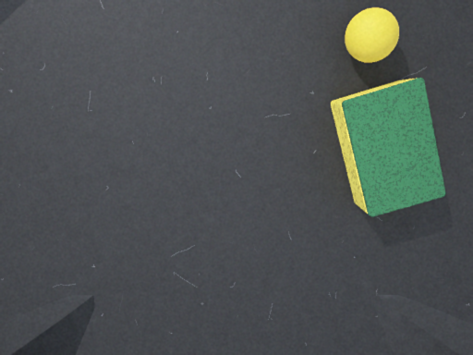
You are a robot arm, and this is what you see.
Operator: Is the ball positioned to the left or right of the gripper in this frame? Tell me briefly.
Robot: From what I can see, right.
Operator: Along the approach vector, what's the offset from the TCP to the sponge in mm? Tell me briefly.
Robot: 167 mm.
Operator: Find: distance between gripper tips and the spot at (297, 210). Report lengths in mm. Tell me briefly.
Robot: The fingertips are 215 mm from the spot at (297, 210).
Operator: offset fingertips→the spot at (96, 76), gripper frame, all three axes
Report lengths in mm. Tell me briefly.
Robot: The fingertips need to go 118 mm left, 80 mm up and 210 mm forward.
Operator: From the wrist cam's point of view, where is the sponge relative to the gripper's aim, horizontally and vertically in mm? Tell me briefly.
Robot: Correction is 120 mm right and 26 mm up.
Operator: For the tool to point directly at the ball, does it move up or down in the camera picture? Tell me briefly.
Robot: Move up in the image.
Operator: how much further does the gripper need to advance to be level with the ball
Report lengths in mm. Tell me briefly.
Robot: Approximately 172 mm.
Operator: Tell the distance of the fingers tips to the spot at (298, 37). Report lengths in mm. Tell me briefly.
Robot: Around 244 mm, I'd say.
